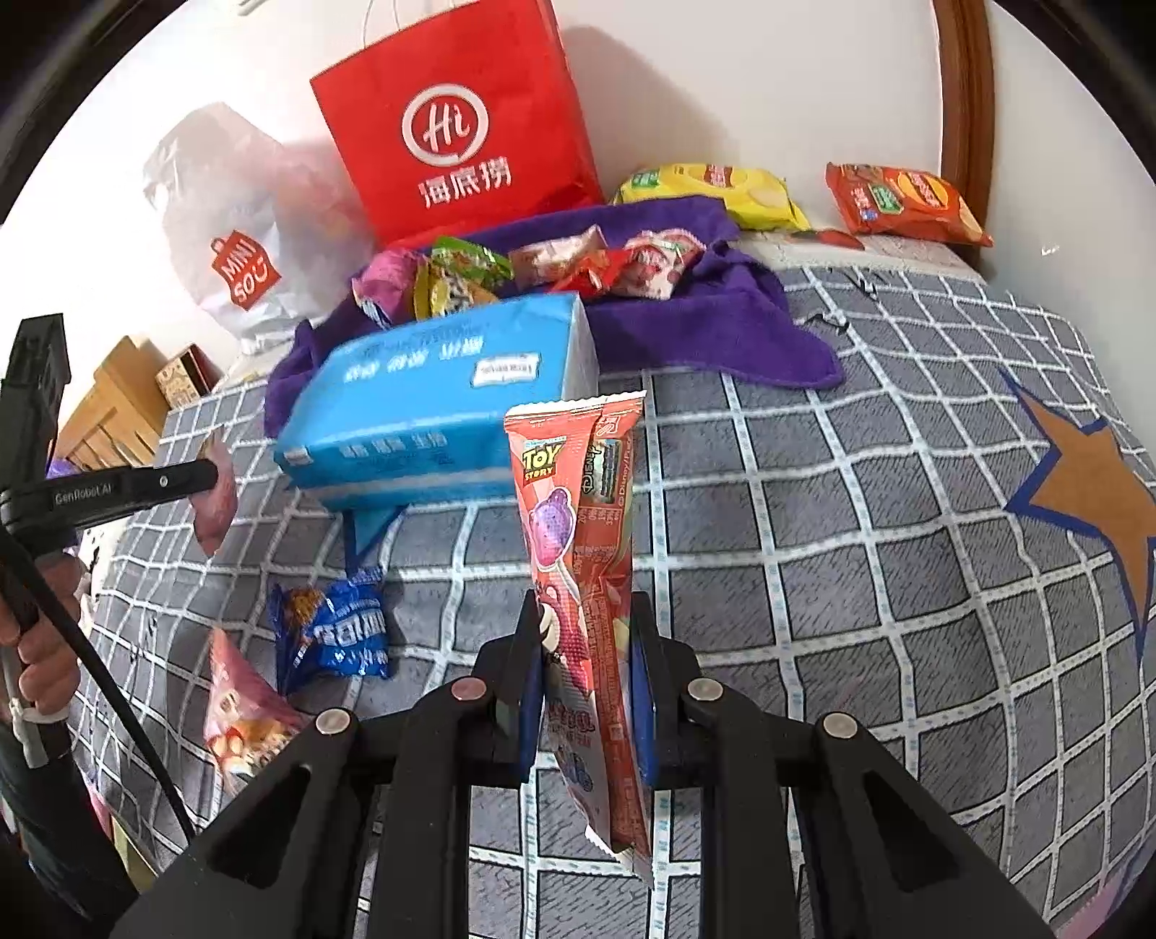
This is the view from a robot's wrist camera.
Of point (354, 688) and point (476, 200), point (354, 688) is lower.
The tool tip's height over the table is 2.9 centimetres.
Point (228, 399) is 2.5 centimetres above the table.
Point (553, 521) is 7.5 centimetres above the table.
